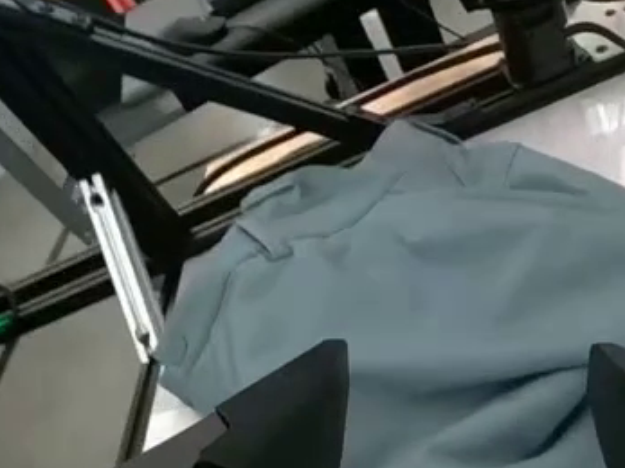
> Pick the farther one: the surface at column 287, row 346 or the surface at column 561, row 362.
the surface at column 287, row 346
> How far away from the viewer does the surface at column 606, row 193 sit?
11.8 inches
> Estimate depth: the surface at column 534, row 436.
9.6 inches
